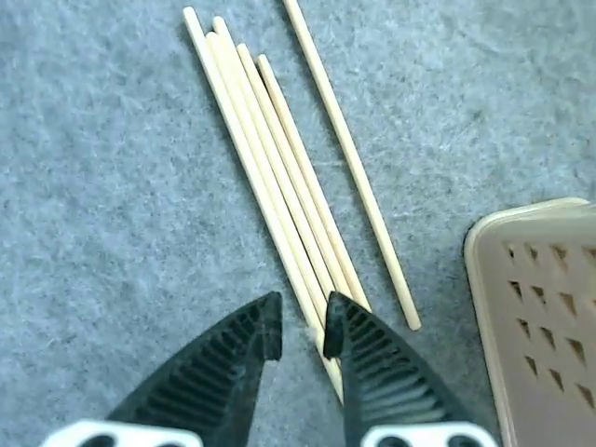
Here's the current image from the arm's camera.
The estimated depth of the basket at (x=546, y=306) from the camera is 155 millimeters.
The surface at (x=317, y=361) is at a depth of 195 millimeters.
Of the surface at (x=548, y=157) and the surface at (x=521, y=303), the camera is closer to the surface at (x=521, y=303).
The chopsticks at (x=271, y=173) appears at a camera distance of 191 millimeters.
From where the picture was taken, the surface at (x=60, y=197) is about 184 millimeters away.
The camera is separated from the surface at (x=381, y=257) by 199 millimeters.
